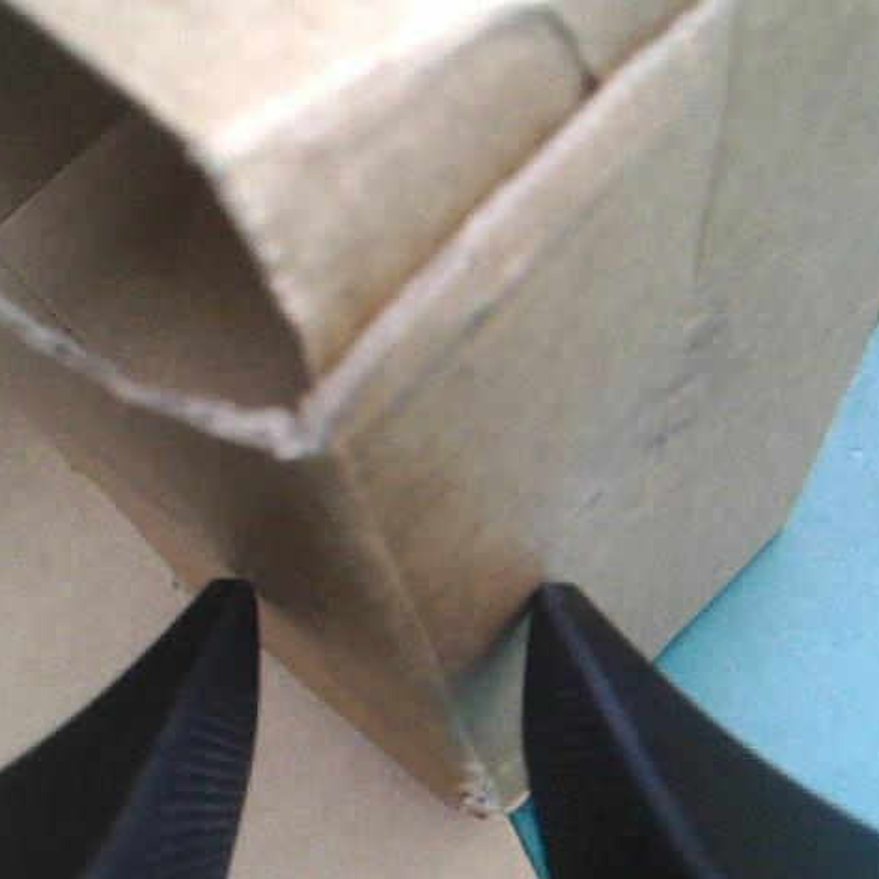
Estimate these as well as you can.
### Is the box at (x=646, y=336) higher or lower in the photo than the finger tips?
Higher.

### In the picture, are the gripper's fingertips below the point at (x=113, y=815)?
No.

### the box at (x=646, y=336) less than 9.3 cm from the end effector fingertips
Yes.

